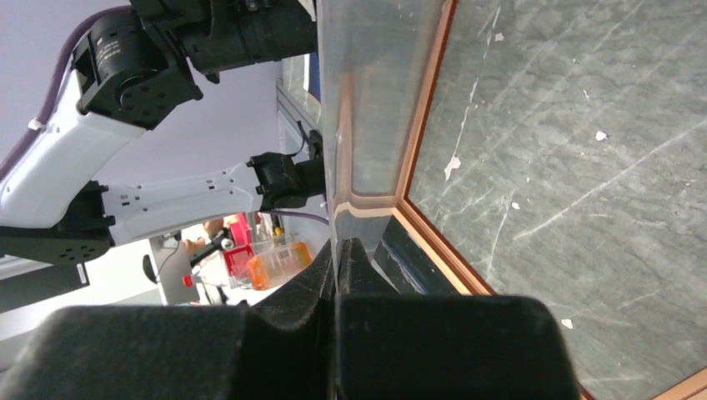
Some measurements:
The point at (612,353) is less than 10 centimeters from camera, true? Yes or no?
No.

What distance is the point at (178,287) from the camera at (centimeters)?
Roughly 99.8 centimeters.

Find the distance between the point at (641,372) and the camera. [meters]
Roughly 0.259 meters.

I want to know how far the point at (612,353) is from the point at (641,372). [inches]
Roughly 0.8 inches.

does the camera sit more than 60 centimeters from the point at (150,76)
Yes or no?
No.

